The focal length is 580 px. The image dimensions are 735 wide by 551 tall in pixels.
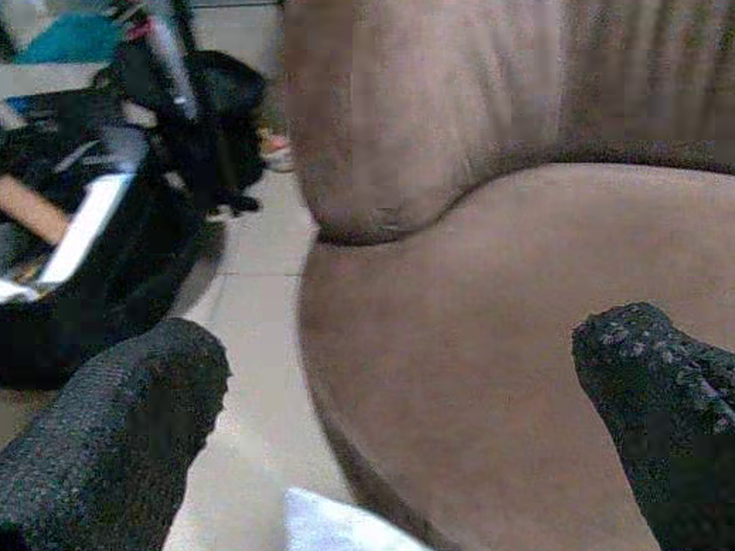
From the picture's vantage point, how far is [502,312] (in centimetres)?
51.5

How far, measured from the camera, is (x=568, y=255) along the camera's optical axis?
563 millimetres

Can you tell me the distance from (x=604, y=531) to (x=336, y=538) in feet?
0.625

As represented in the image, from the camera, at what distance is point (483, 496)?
1.388 ft

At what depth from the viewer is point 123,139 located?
109.7cm

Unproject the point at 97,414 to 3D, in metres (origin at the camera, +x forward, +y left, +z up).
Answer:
(0.065, 0.032, -0.016)

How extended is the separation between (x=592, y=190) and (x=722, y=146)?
0.154 m

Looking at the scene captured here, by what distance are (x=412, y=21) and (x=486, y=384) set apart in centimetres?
32.4

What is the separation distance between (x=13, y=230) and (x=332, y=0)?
38.65 inches

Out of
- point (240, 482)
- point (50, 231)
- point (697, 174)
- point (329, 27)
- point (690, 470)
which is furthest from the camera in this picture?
point (50, 231)

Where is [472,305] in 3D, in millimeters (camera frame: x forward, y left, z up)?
(527, -96, -28)

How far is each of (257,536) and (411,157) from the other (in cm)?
56.7

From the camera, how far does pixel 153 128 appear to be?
3.789 ft

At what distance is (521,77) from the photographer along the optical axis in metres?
0.612

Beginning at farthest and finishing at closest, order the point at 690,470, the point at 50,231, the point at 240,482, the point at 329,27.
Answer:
the point at 50,231 > the point at 240,482 > the point at 329,27 > the point at 690,470

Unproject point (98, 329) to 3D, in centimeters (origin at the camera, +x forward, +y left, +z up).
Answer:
(92.9, 44.8, -8.9)

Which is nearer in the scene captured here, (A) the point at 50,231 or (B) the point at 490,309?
(B) the point at 490,309

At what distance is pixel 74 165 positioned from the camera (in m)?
1.201

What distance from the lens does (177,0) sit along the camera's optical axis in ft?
3.006

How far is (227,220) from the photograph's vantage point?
4.110 feet

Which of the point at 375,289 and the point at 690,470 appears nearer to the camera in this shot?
the point at 690,470

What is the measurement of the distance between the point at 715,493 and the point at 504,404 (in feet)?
1.308

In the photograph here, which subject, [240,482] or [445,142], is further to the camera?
[240,482]
